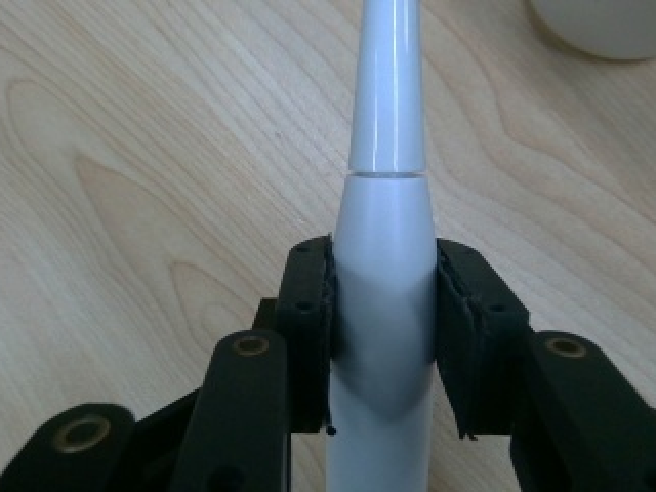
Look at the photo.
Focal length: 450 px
**Distance of pixel (285, 150) from the lens in meters? A rough figure will do. Return JSON.**
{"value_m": 0.16}

**Distance of the mug at (628, 27) from the lens in meters? A rough figure will do. Return JSON.**
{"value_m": 0.14}

**Distance of the white electric toothbrush at (384, 269) from the lens in meters? A rough figure will do. Return JSON.**
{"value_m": 0.09}

**Distance of pixel (423, 23) from the lens in meters? A rough figure will do. Return JSON.**
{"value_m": 0.16}

